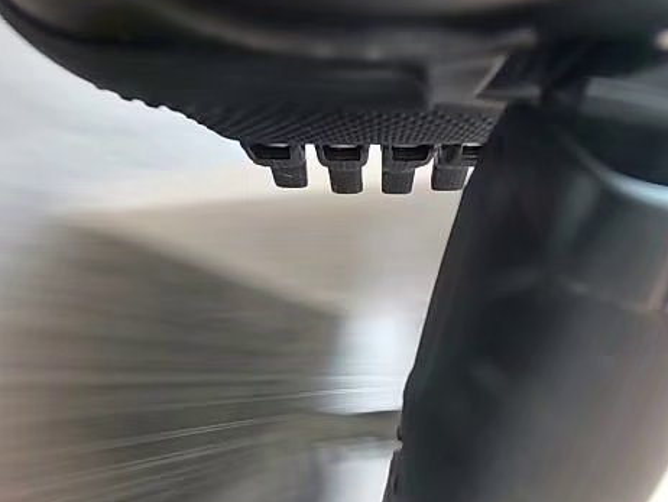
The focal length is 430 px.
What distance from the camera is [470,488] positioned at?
66mm

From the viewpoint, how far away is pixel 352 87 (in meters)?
0.048

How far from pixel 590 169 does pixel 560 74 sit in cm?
1.1

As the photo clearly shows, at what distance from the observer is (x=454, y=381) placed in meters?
0.065

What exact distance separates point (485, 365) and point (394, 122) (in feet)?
0.120

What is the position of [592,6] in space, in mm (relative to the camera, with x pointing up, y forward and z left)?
(23, 40, -24)

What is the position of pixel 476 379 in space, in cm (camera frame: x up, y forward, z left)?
(-1.9, 6.2, -2.1)

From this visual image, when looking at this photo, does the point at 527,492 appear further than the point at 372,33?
Yes

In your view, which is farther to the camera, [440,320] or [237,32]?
[440,320]

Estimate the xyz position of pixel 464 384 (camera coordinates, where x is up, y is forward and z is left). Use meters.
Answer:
(-0.020, 0.064, -0.020)

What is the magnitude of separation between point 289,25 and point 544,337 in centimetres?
4.8

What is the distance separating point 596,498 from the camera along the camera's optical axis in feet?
0.199

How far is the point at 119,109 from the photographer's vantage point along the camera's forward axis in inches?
33.01

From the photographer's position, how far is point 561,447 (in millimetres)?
60

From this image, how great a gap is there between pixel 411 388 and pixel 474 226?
0.032 meters

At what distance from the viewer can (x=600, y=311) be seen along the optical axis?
0.052 m

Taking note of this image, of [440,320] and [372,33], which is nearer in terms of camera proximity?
[372,33]

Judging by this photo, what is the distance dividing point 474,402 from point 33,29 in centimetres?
7.1

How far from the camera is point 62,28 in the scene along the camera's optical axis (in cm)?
4.7

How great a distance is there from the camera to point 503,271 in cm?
5.6
